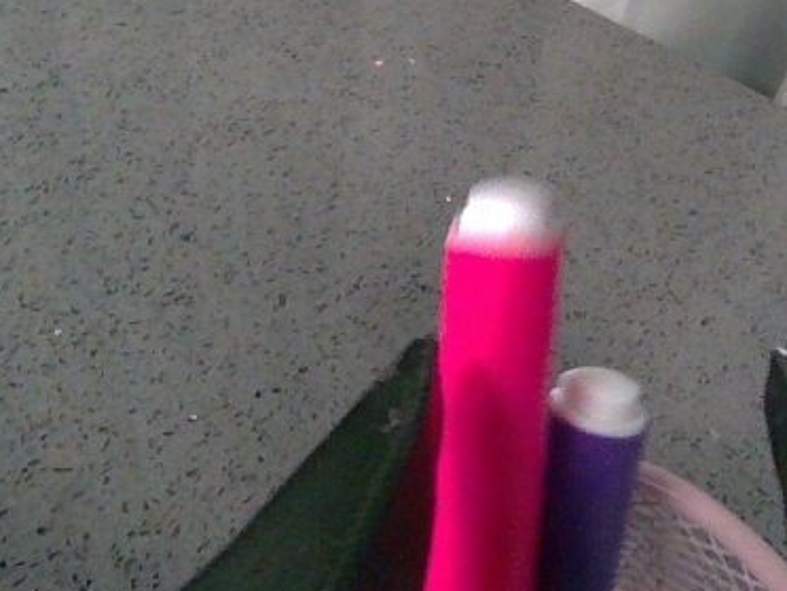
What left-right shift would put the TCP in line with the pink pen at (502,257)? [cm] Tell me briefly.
Estimate: 1.0 centimetres left.

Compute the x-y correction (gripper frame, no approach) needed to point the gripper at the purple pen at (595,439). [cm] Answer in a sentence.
Shift it 0.1 centimetres right and 1.0 centimetres down.

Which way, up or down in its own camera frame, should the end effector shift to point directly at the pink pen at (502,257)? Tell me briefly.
Looks like up.

